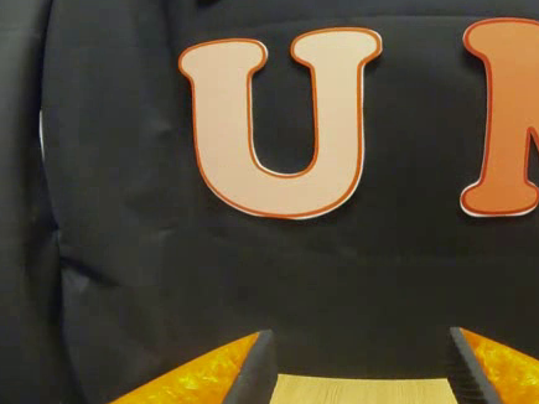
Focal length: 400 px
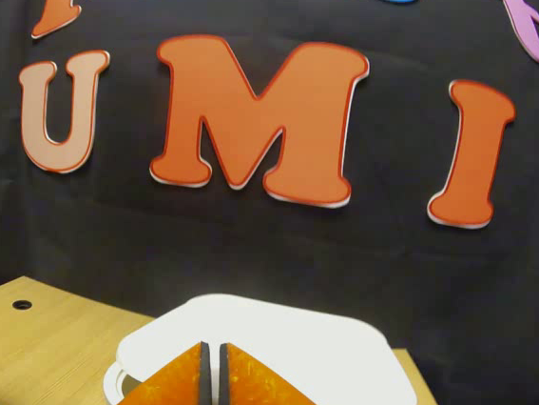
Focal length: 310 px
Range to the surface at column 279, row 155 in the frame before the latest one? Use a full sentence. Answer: Along the camera's viewing axis, the surface at column 279, row 155 in the frame before the latest one is 55.6 cm out.
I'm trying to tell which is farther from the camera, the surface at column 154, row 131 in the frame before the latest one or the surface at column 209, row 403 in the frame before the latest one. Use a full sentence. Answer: Between the surface at column 154, row 131 in the frame before the latest one and the surface at column 209, row 403 in the frame before the latest one, the more distant from the lens is the surface at column 154, row 131 in the frame before the latest one.
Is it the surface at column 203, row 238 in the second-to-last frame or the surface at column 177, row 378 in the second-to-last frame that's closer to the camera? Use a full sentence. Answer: Measured from the camera, the closer of the surface at column 203, row 238 in the second-to-last frame and the surface at column 177, row 378 in the second-to-last frame is the surface at column 177, row 378 in the second-to-last frame.
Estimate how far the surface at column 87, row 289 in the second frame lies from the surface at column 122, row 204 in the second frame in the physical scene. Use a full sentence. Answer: distance from the surface at column 122, row 204 in the second frame to the surface at column 87, row 289 in the second frame is roughly 29.2 cm
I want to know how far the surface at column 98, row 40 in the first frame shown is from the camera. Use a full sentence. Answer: The z-distance from the camera to the surface at column 98, row 40 in the first frame shown is 52.0 cm.
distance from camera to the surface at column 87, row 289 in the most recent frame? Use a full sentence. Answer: Seen from the camera, the surface at column 87, row 289 in the most recent frame lies at a depth of 64.1 cm.
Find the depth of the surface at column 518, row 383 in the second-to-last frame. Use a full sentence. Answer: The photo places the surface at column 518, row 383 in the second-to-last frame at a depth of 8.9 cm.
